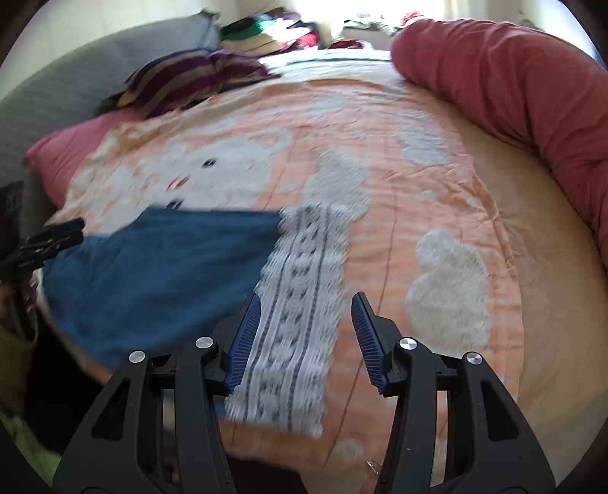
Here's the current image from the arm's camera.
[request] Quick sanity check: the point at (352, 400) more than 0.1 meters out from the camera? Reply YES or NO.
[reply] YES
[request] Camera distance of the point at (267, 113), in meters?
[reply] It's about 0.504 meters away.
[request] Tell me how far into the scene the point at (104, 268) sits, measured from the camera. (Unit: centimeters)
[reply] 24.4 centimeters from the camera.
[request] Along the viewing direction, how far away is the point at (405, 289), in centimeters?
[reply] Somewhere near 17.6 centimeters.
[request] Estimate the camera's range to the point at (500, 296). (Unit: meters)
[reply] The depth is 0.155 meters.
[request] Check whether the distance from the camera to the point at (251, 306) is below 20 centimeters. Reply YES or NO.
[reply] YES
